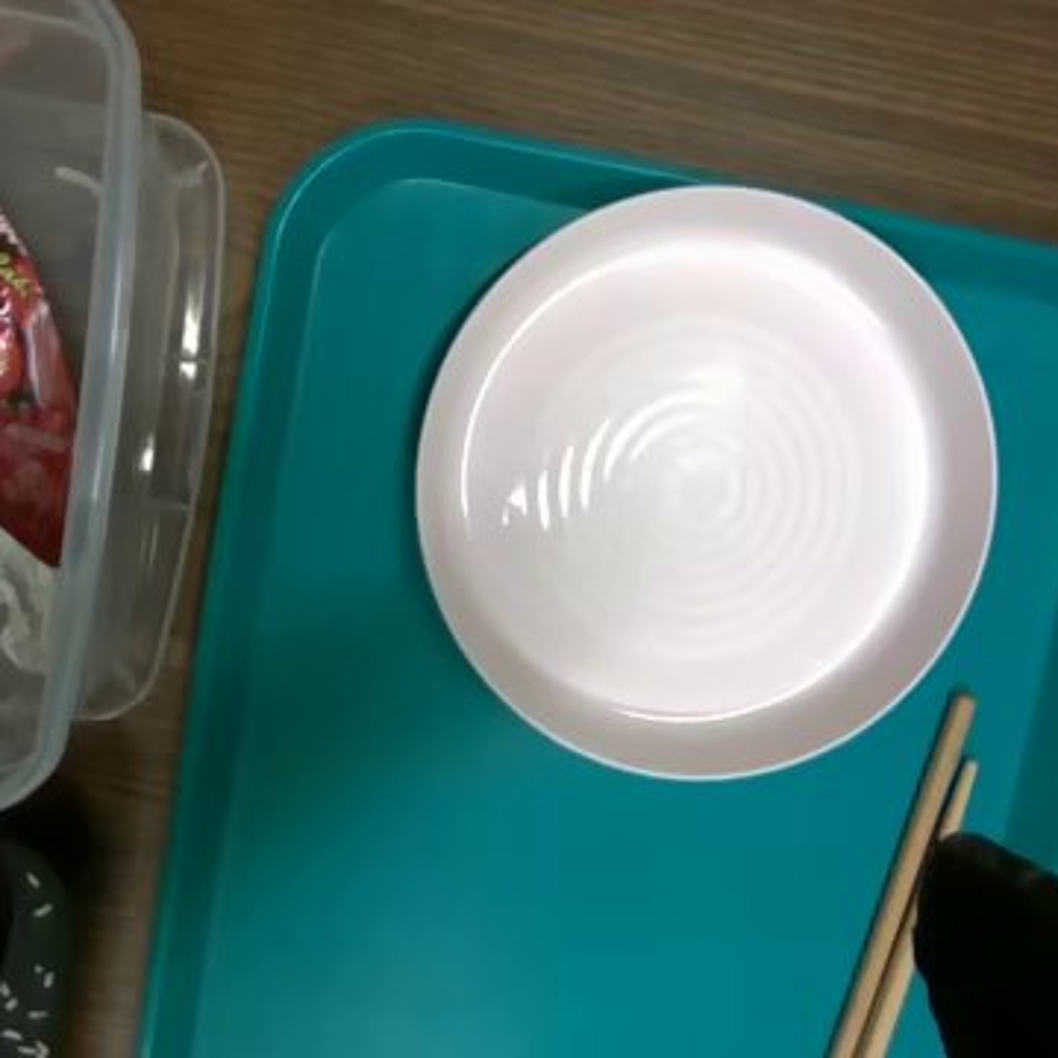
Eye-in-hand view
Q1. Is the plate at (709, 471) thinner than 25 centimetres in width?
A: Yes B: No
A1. A

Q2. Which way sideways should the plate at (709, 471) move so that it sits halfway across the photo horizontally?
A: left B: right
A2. A

